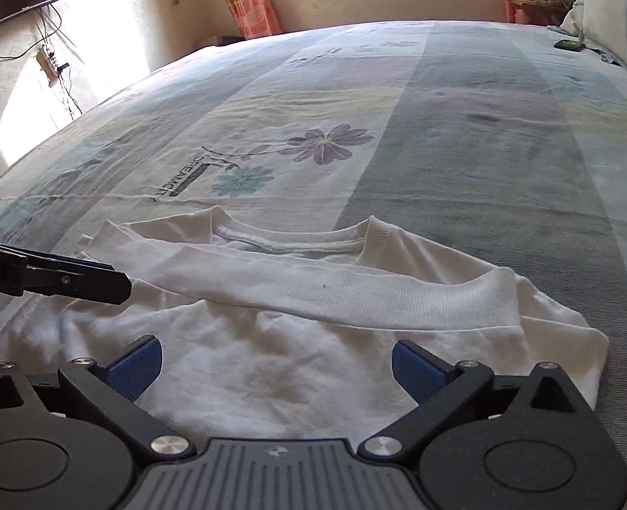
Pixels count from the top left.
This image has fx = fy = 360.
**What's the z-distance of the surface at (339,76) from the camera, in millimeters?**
approximately 627 mm

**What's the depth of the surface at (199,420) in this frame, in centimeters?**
approximately 17.8 cm

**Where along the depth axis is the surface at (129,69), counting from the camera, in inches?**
approximately 73.7 in

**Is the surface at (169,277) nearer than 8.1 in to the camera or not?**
nope

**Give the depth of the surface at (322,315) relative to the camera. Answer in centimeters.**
approximately 20.9 cm

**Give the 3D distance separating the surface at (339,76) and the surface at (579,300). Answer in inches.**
approximately 22.9 in

